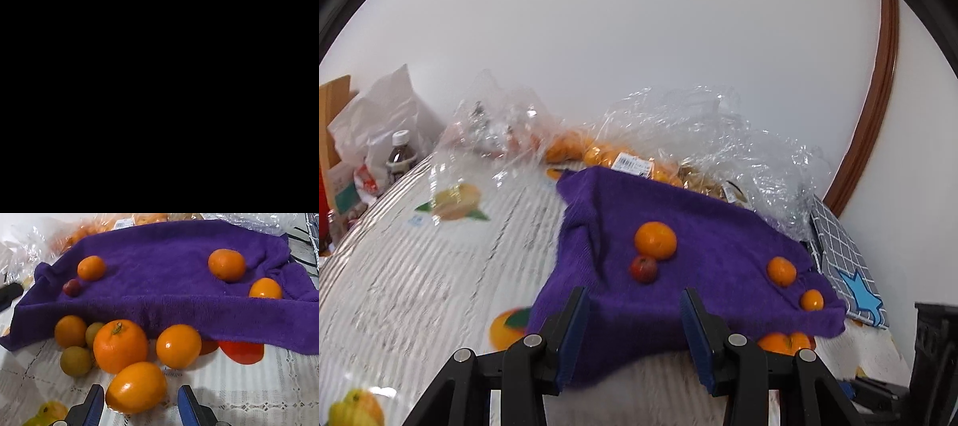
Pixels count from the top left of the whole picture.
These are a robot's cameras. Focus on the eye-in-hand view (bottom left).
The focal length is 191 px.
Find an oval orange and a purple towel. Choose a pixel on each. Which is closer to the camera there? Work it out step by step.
Oval orange: pixel (135, 387), depth ≈ 11.0 cm
Purple towel: pixel (167, 273), depth ≈ 22.0 cm
Depths: 11.0 < 22.0
Answer: oval orange
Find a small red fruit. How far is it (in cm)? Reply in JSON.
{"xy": [72, 287], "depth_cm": 23.0}
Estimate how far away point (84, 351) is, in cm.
15.3
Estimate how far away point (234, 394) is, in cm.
11.6
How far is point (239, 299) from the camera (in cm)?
12.0
